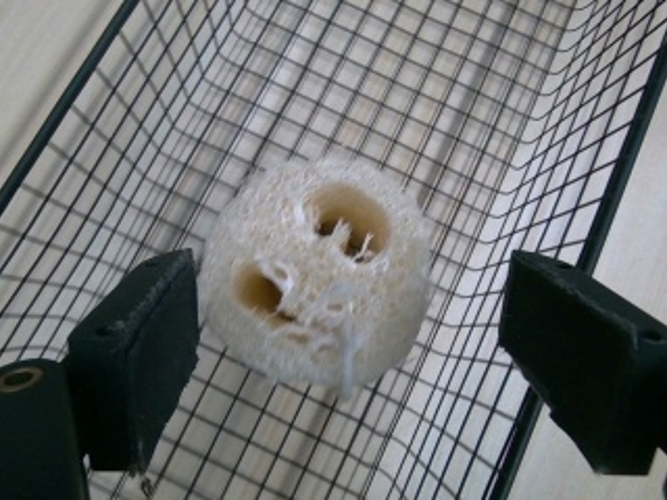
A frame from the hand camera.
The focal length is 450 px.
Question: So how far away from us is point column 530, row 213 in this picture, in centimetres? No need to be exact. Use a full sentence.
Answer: Point column 530, row 213 sits 21cm from the camera.

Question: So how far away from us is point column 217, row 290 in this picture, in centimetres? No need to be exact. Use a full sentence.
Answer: Point column 217, row 290 sits 11cm from the camera.

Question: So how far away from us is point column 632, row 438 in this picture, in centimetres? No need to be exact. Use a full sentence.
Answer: Point column 632, row 438 sits 7cm from the camera.

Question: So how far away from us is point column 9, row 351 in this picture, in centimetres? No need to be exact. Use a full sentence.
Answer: Point column 9, row 351 sits 18cm from the camera.

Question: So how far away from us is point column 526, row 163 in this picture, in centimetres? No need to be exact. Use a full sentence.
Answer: Point column 526, row 163 sits 21cm from the camera.

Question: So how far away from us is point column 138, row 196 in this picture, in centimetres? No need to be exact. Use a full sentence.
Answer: Point column 138, row 196 sits 19cm from the camera.

